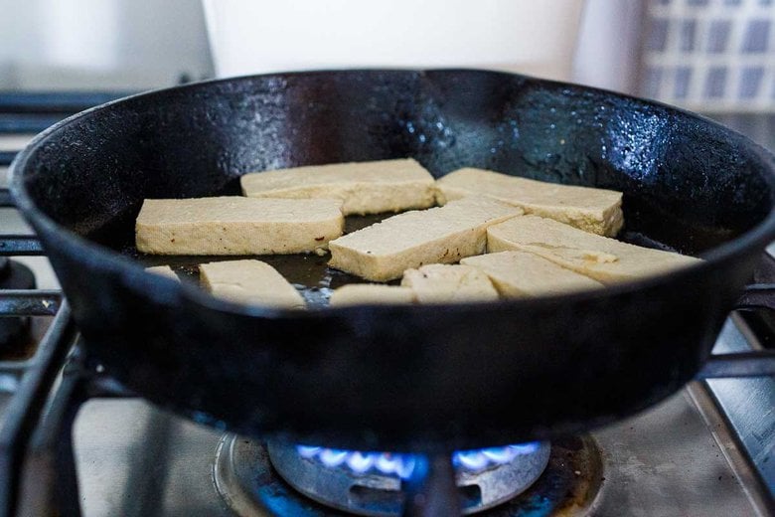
So how far away from us is the tofu slice @ (582, 250) in this picture? I need it in cm.
45 centimeters

How much distance separates the camera from the burner ring @ (278, 497)? I need it in cm.
40 centimeters

Depth of the surface at (506, 232) from the viewer? I need it in cm.
47 centimeters

